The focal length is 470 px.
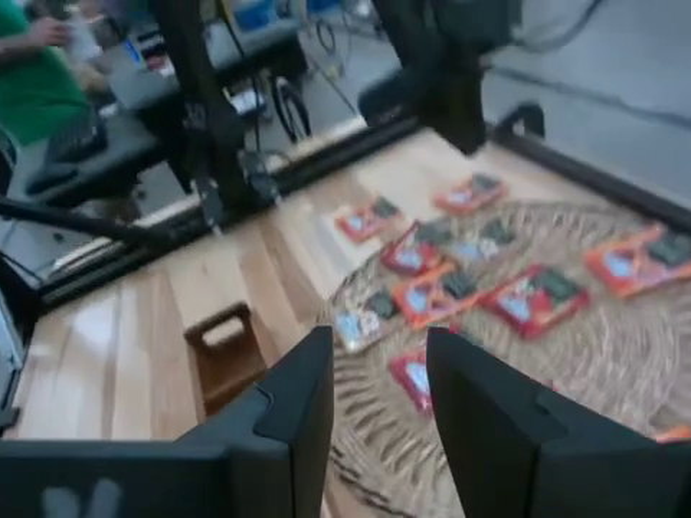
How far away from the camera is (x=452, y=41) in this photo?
393 millimetres

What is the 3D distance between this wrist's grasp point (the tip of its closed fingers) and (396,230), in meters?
0.477

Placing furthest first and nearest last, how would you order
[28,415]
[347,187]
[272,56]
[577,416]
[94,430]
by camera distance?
[272,56] > [347,187] > [28,415] > [94,430] > [577,416]

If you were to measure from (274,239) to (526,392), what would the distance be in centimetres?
59.7

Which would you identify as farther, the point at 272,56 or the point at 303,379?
the point at 272,56

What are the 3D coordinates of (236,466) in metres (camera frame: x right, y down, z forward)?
(-0.009, 0.017, 0.038)

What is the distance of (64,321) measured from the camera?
26.11 inches

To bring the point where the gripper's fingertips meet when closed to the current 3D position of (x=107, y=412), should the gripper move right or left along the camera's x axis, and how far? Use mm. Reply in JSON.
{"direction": "left", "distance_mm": 266}

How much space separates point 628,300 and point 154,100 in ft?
3.008

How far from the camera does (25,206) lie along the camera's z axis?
0.616 meters

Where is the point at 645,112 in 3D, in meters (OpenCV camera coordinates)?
(1.373, -0.669, 2.161)

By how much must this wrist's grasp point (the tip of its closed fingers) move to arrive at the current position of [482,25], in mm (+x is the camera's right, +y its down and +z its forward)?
(102, -207, 268)

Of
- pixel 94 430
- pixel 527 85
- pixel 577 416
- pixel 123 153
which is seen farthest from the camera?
pixel 527 85

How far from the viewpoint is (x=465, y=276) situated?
0.474 metres

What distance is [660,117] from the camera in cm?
210.2

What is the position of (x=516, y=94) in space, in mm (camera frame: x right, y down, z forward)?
(962, -932, 2663)

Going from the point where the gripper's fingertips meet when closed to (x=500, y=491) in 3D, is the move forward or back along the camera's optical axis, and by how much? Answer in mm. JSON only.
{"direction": "back", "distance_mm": 39}

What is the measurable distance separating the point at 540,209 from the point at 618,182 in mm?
82

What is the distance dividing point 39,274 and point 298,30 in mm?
743

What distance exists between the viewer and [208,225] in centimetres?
71.0

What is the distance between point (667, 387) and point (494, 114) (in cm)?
46.7

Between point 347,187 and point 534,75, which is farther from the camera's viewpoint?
point 534,75

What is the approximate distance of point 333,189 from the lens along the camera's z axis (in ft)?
2.330

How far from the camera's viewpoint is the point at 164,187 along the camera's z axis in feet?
3.395

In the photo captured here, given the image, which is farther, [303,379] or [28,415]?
[28,415]

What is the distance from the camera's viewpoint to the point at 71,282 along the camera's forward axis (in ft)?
2.319
